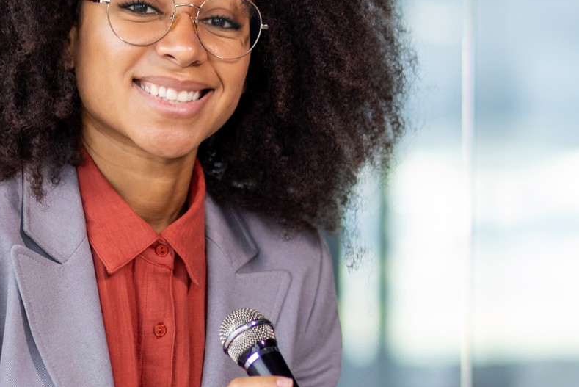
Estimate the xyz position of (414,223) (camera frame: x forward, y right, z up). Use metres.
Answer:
(4.18, 0.37, -0.09)

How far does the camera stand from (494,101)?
417cm

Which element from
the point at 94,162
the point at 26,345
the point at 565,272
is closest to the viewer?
the point at 26,345

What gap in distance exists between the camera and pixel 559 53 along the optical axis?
416 cm

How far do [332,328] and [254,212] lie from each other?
0.70 ft

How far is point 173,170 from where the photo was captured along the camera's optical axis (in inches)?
77.0

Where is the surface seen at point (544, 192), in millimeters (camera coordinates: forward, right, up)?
(4168, 748, 4)

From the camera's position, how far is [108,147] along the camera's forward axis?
6.41ft

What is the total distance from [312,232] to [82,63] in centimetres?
42

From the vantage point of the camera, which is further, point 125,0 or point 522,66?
point 522,66

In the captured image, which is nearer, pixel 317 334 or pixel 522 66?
pixel 317 334

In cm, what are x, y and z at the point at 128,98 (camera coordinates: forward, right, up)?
(187, -21, 12)

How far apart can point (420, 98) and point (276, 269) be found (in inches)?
86.1

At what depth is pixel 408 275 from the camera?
416 cm

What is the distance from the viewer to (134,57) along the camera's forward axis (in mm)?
1866

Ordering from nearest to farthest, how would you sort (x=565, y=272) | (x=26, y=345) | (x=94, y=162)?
(x=26, y=345) < (x=94, y=162) < (x=565, y=272)

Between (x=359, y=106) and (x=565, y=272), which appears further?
(x=565, y=272)

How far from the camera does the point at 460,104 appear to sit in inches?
164

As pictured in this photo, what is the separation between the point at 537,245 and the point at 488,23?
0.66 meters

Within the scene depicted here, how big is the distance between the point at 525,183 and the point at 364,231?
503 mm

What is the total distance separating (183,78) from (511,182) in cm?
244

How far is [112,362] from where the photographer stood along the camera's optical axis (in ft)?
5.69

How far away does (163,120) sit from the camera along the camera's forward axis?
185 cm
